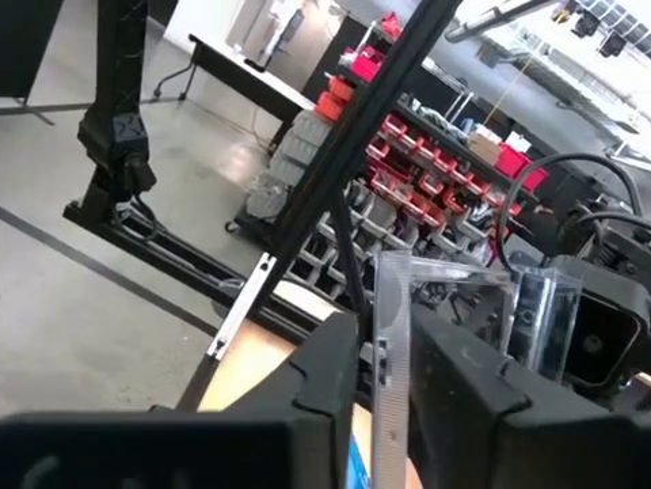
Question: how far away is the point at <101, 197> from the case at <391, 319>
Answer: 0.59 meters

Question: depth of the point at <499, 37>
Answer: 4.16 meters

Question: What's the z-distance of the case at <391, 319> from the camera?
Answer: 0.10 meters

Question: Out of the point at <412, 198> and the point at <101, 197>, which is closer in?
Answer: the point at <101, 197>

Question: What depth would a depth sensor at the camera report for the point at <167, 292>?
Answer: 1.97 meters

